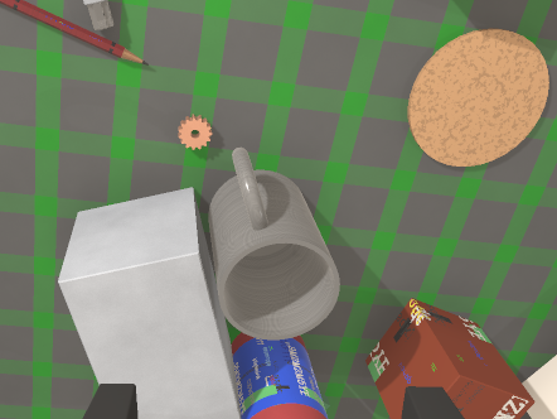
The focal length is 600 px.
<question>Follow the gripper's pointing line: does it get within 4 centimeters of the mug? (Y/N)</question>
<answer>N</answer>
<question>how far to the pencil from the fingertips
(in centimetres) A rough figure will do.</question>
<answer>30 centimeters</answer>
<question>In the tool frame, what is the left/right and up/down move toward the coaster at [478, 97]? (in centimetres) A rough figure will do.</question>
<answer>16 centimeters right and 2 centimeters up</answer>
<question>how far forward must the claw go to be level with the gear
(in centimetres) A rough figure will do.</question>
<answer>27 centimeters</answer>
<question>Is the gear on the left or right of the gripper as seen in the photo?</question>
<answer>left</answer>
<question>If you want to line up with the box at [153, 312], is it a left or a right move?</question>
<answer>left</answer>
